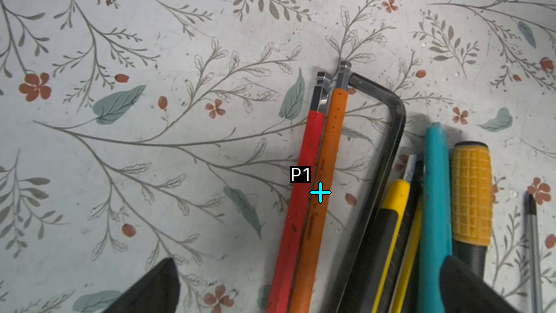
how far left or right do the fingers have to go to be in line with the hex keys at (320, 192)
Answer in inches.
For the hex keys at (320, 192): 0.3 inches right.
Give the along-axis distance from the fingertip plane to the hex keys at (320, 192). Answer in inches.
2.5 inches more.
